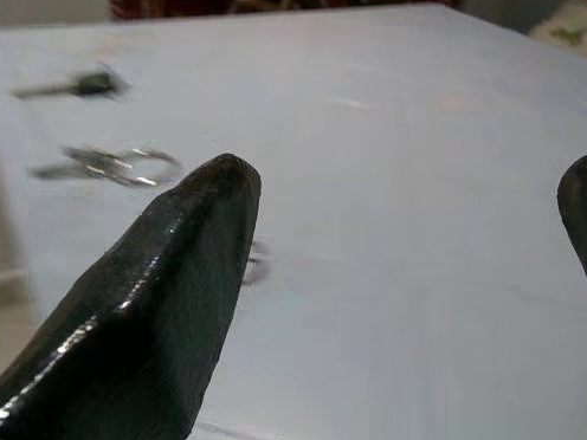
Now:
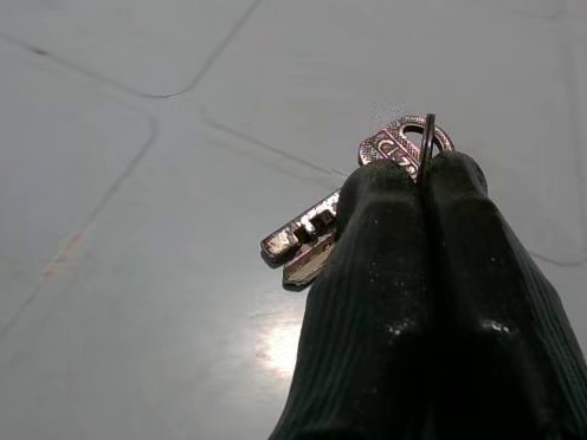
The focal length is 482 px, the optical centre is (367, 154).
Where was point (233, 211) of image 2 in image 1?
[277, 255]
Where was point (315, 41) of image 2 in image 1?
[293, 188]
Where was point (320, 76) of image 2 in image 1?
[299, 202]
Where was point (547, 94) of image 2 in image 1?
[402, 196]
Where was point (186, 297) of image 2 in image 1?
[269, 282]
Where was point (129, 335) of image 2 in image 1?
[253, 294]
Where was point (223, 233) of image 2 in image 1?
[276, 262]
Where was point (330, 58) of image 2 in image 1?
[302, 194]
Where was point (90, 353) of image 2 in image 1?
[242, 300]
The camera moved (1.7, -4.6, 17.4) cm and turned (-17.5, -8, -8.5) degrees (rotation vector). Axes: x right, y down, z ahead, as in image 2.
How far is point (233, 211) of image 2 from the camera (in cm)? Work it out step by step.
Match in image 1: (277, 255)
Lens distortion: small
Corrected for the turn = (277, 255) rotated by (17.5, 8, 8.5) degrees = (344, 97)
Disparity in y = 97 - 211 = -114 px
Pixels from centre = 97 - 154 = -57 px
Depth = (focal length * move down - pixels from centre * move ahead) / disparity = (482 * (-4.6) - (-57) * 17.4) / (-114) = (-2217.2 - (-991.8)) / (-114) = -1225.4 / (-114) = 10.7 cm
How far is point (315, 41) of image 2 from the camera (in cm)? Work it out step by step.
Match in image 1: (293, 188)
Lens distortion: small
Corrected for the turn = (293, 188) rotated by (17.5, 8, 8.5) degrees = (367, 33)
Disparity in x = 367 - 315 = 52 px
Pixels from centre = 367 - 367 = 0 px
Depth = (focal length * move right - pixels from centre * move ahead) / disparity = (482 * 1.7 - 0 * 17.4) / 52 = (819.4 - 0) / 52 = 819.4 / 52 = 15.8 cm
